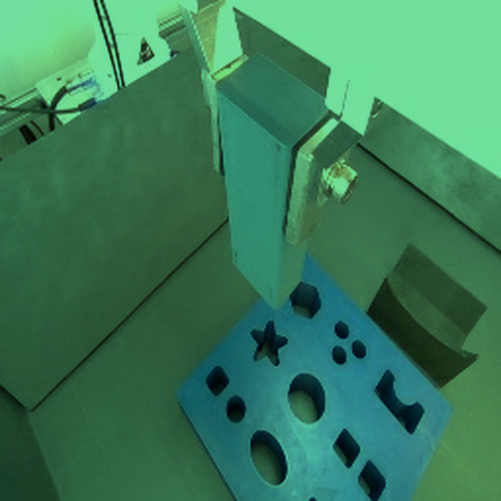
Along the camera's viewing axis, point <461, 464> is 0.362 meters out.
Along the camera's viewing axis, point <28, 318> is 0.369 meters out.
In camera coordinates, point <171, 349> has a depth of 0.422 meters.
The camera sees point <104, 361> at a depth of 0.413 meters.
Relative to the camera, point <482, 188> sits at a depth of 0.498 meters.
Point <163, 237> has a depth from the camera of 0.460 meters.
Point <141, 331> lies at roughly 0.433 meters from the camera.
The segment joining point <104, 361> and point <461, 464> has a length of 0.457 meters.
